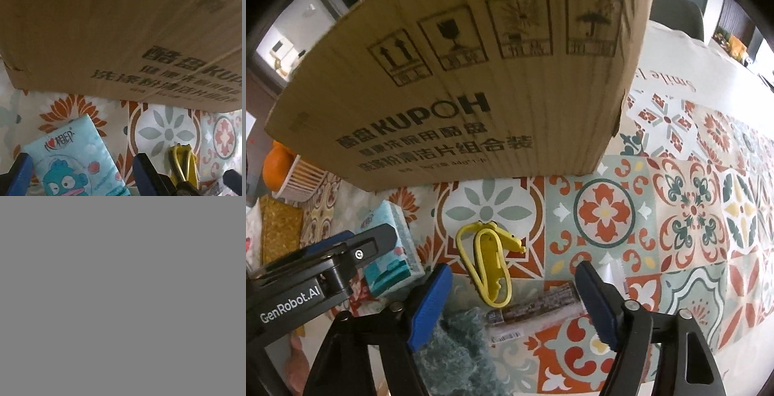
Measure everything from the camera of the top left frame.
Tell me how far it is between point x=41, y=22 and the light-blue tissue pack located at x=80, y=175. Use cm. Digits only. 9.6
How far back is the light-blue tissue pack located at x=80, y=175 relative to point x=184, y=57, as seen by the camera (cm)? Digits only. 2.8
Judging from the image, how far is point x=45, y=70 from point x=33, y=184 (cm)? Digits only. 8.9
